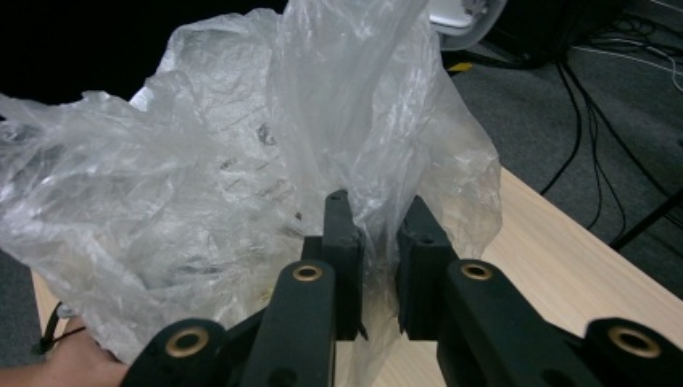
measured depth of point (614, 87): 4.8 feet.
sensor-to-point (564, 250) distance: 1.4 feet.
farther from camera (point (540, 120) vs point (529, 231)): Point (540, 120).
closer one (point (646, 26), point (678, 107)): Point (678, 107).
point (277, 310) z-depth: 0.2 feet.
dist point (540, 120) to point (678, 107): 1.8 feet.
